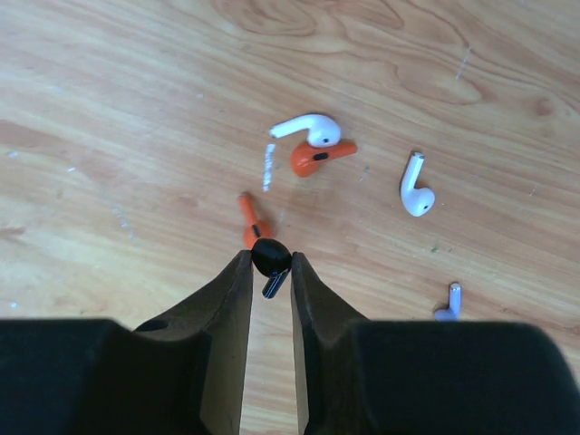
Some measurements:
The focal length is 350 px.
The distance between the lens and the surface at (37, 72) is 0.163m.
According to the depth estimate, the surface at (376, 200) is 0.192m from the camera.
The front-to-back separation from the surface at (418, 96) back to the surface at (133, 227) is 0.035m.
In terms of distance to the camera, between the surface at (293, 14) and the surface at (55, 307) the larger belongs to the surface at (55, 307).
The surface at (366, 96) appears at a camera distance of 0.167m.
